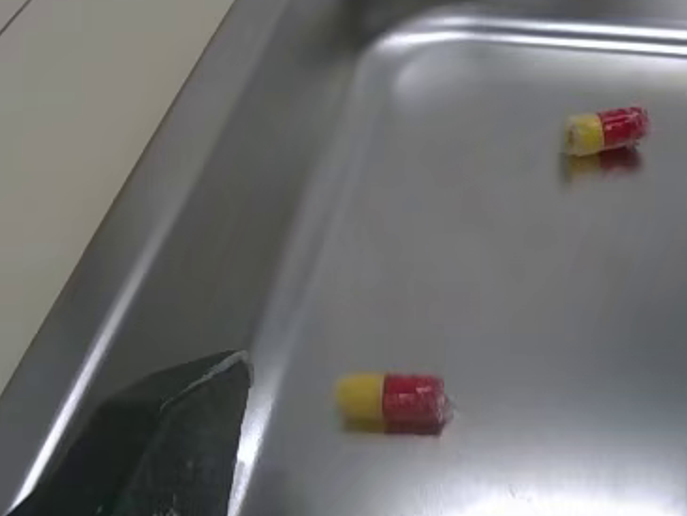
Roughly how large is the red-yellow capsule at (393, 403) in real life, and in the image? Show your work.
Real size ≈ 1.9 cm
Edges: (337, 403), (447, 403)
Size in pixels = 447 − 337 = 110 px
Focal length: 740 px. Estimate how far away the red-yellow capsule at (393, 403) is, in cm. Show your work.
Distance from the camera = focal length × real size / size in pixels = 740 × 1.9 / 110 = 12.8 cm
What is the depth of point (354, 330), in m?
0.138
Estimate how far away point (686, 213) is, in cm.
15.1
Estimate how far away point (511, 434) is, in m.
0.124
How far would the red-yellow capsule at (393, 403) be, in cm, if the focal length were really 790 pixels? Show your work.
Distance from the camera = focal length × real size / size in pixels = 790 × 1.9 / 110 = 13.6 cm
